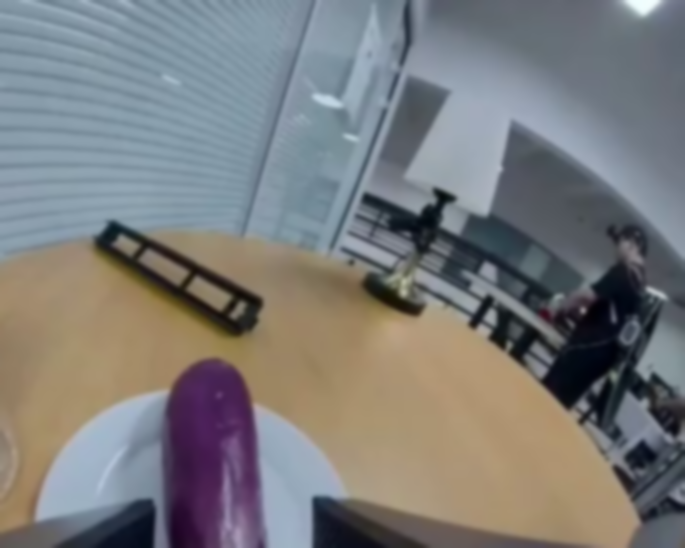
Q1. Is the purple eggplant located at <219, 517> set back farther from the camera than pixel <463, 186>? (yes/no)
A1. no

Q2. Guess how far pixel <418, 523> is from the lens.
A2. ~62 mm

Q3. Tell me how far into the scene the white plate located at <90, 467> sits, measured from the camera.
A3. ~81 mm

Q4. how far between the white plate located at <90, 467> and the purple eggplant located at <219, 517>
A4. ~80 mm

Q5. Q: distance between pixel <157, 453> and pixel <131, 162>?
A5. ~477 mm

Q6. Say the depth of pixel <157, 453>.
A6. ~109 mm

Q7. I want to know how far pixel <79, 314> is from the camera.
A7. ~180 mm

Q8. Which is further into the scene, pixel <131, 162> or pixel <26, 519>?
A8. pixel <131, 162>

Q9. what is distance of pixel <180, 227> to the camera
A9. ~595 mm

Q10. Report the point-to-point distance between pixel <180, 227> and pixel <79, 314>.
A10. ~456 mm

